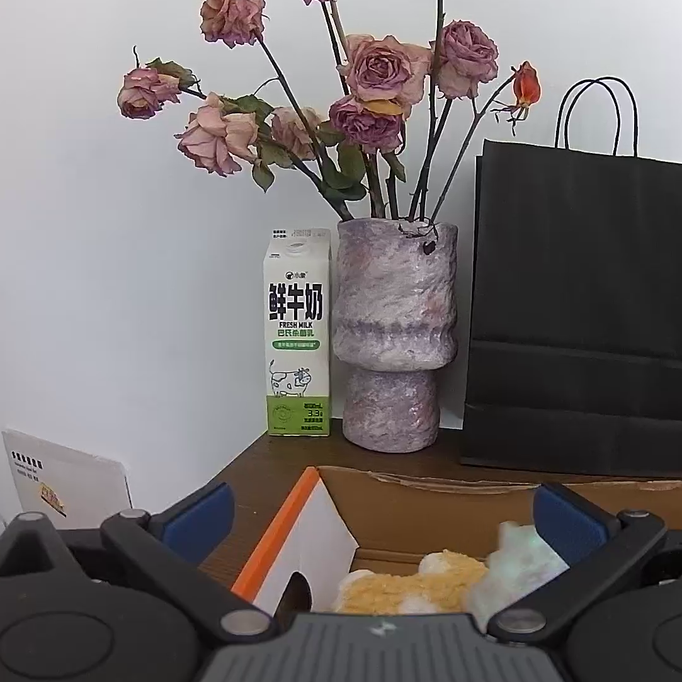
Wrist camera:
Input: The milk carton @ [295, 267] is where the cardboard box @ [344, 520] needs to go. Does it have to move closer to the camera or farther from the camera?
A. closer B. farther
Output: B. farther
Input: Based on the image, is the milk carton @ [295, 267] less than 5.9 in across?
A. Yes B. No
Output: A. Yes
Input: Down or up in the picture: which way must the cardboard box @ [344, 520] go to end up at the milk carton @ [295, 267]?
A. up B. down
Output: A. up
